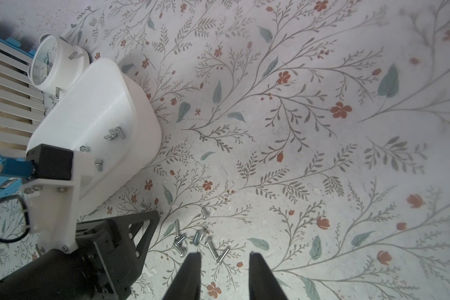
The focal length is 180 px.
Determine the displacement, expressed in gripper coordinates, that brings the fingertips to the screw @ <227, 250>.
0.003 metres to the right; 0.109 metres down; 0.096 metres forward
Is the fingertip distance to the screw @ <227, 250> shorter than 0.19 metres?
yes
